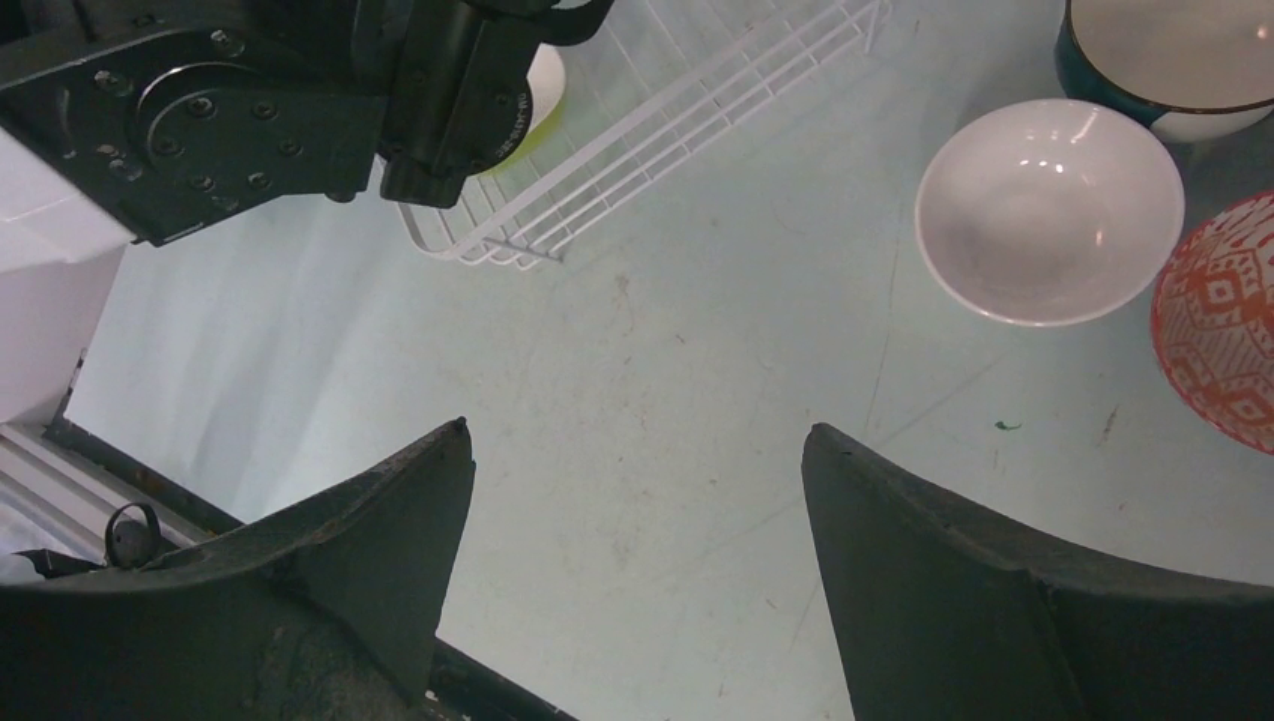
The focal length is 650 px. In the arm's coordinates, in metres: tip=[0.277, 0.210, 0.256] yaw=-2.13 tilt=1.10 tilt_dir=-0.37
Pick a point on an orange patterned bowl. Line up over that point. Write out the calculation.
Orange patterned bowl: pixel (1214, 293)
Spot straight below the gripper: (787, 458)
Error right in the picture ≈ 0.206 m
Error up in the picture ≈ 0.076 m
Picture right, in the arm's axes = (cos(yaw), sin(yaw)) = (cos(-2.13), sin(-2.13)) = (-0.531, -0.848)
Picture up, in the arm's axes = (-sin(yaw), cos(yaw)) = (0.848, -0.531)
Move = error right × picture right + error up × picture up = 0.206 × (-0.531, -0.848) + 0.076 × (0.848, -0.531) = (-0.045, -0.215) m
New position = tip + move = (0.277, 0.210) + (-0.045, -0.215) = (0.232, -0.005) m
Distance to move = √((-0.045)² + (-0.215)²) = 0.220 m
Lined up before the move (within 0.02 m)? 0.220 ≥ 0.02, so no
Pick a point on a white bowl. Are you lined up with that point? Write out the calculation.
White bowl: pixel (1050, 202)
Spot straight below the gripper: (787, 458)
Error right in the picture ≈ 0.145 m
Error up in the picture ≈ 0.133 m
Picture right, in the arm's axes = (cos(yaw), sin(yaw)) = (cos(-2.13), sin(-2.13)) = (-0.531, -0.848)
Picture up, in the arm's axes = (-sin(yaw), cos(yaw)) = (0.848, -0.531)
Move = error right × picture right + error up × picture up = 0.145 × (-0.531, -0.848) + 0.133 × (0.848, -0.531) = (0.036, -0.194) m
New position = tip + move = (0.277, 0.210) + (0.036, -0.194) = (0.313, 0.016) m
Distance to move = √(0.036² + (-0.194)²) = 0.197 m
Lined up (within 0.02 m)? 0.197 ≥ 0.02, so no
